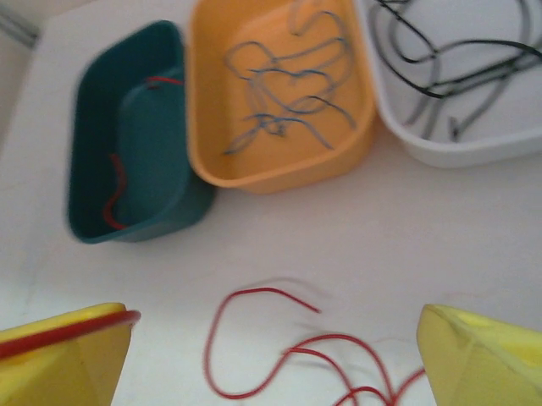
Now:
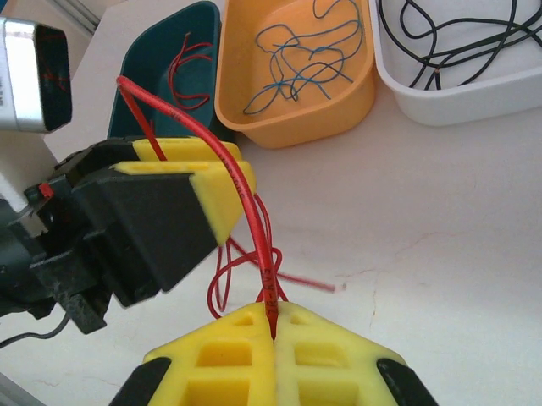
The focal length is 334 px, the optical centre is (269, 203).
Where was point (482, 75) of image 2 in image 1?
[494, 108]
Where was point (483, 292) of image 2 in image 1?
hidden
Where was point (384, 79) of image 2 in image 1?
[392, 127]
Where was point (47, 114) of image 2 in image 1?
moved
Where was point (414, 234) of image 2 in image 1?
[434, 296]
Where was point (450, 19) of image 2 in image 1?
[449, 38]
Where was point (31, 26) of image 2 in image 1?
out of view
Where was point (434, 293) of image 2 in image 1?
hidden
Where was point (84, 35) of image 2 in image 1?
[24, 50]
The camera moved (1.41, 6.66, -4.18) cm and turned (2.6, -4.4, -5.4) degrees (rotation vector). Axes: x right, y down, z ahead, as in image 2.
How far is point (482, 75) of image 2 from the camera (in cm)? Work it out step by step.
Same point in image 1: (494, 108)
Lens distortion: small
Without the rotation = (494, 108) rotated by (-2.6, 4.4, 5.4) degrees = (538, 143)
Shift in y = 143 − 75 = 68 px
Pixels from centre = 143 − 203 = -60 px
Depth = (focal length × move down − pixels from centre × move ahead) / shift = (334 × 6.66 − (-60) × (-4.18)) / 68 = (2224.44 − 250.8) / 68 = 1973.64 / 68 = 29.0 cm
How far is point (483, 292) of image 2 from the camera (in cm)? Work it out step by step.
Same point in image 1: hidden, so can't triangulate
Estimated depth ≈ 23.9 cm
